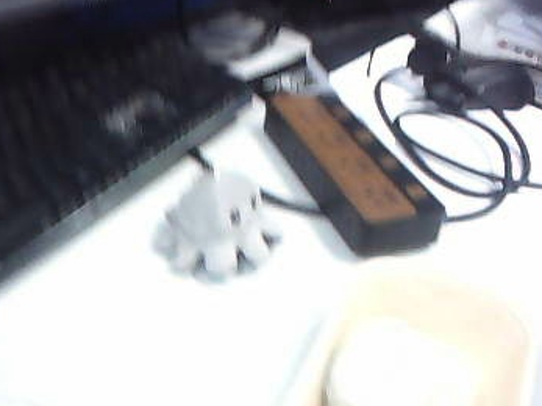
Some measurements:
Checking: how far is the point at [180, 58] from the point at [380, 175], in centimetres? Best guess: 21.8 cm.
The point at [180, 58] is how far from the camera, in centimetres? Roughly 64.0 cm.
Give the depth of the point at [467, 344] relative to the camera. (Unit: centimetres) The point at [467, 344] sits about 45.8 cm away.
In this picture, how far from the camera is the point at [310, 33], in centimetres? Roughly 82.8 cm from the viewpoint.
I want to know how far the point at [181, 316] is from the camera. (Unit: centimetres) About 46.0 cm.
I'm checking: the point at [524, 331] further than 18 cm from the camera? Yes.
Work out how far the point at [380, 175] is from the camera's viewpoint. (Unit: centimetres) Somewhere near 55.3 cm.
